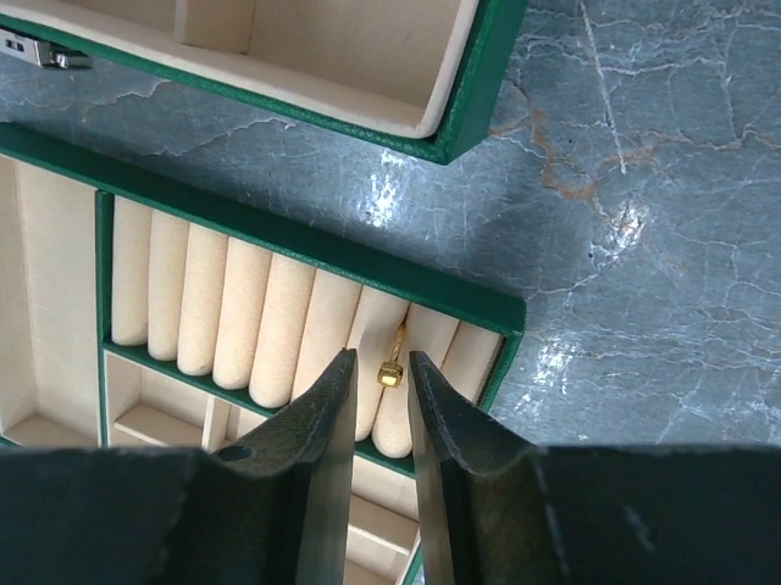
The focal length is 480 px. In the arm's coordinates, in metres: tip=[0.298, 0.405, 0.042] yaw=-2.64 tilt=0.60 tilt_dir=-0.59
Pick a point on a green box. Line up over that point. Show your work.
Green box: pixel (461, 128)
Going straight down, the gripper lands at: (388, 350)
Error right in the picture ≈ 0.026 m
Error up in the picture ≈ 0.068 m
Picture right, in the arm's axes = (cos(yaw), sin(yaw)) = (cos(-2.64), sin(-2.64)) = (-0.877, -0.481)
Picture up, in the arm's axes = (-sin(yaw), cos(yaw)) = (0.481, -0.877)
Move = error right × picture right + error up × picture up = 0.026 × (-0.877, -0.481) + 0.068 × (0.481, -0.877) = (0.010, -0.072) m
Goal = tip + move = (0.298, 0.405) + (0.010, -0.072) = (0.308, 0.333) m
Length of the move = √(0.010² + (-0.072)²) = 0.073 m
Lined up before moving (within 0.02 m)? 0.073 ≥ 0.02, so no
